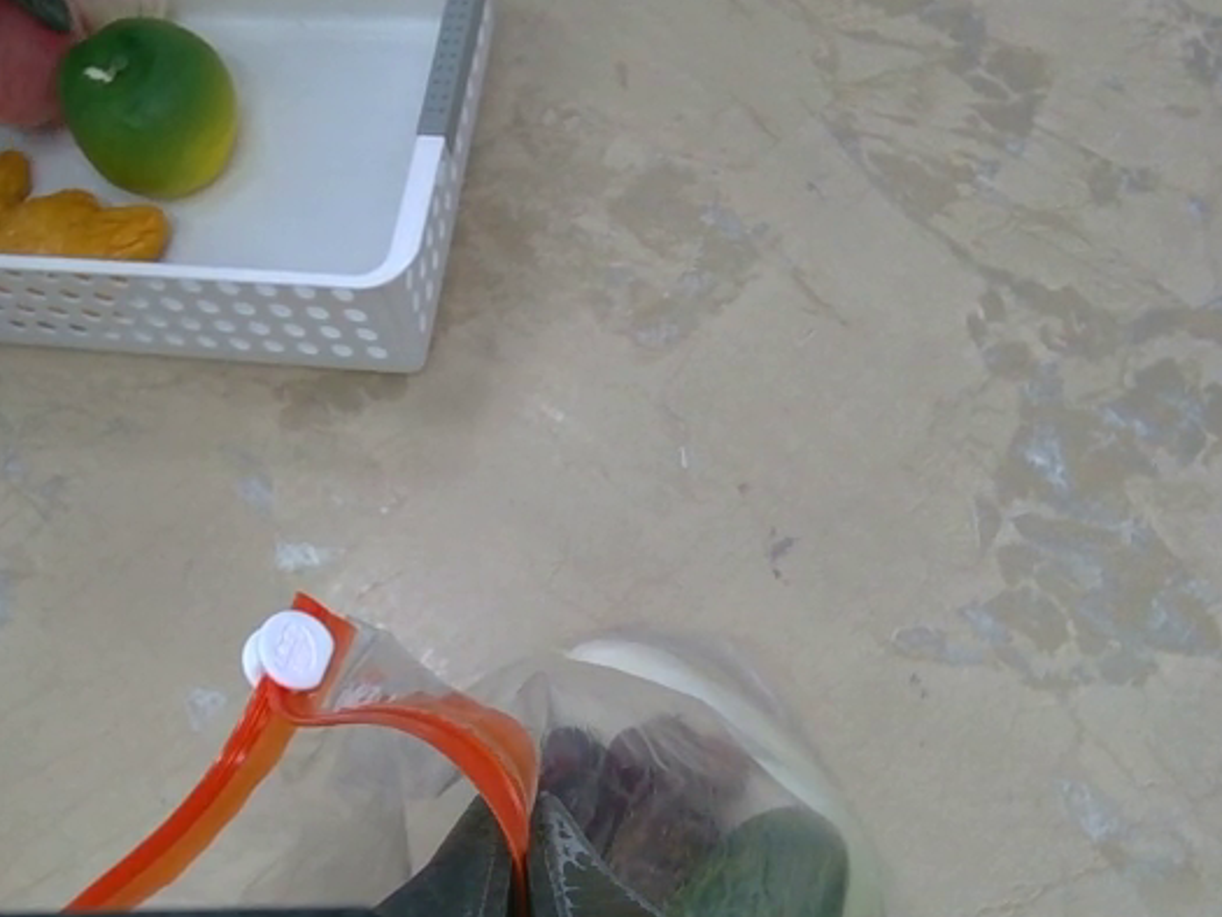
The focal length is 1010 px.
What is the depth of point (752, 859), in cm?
36.2
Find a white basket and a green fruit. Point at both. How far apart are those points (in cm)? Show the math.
White basket: pixel (294, 282), depth ≈ 35.5 cm
Green fruit: pixel (143, 80), depth ≈ 42.8 cm
Gap across the image ≈ 13.6 cm
Depth gap = 42.8 − 35.5 = 7.3 cm
Straight-line distance = √(gap across the image² + depth gap²) = √(13.6² + 7.3²) = 15.4 cm
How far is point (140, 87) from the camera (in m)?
0.428
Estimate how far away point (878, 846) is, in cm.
35.4
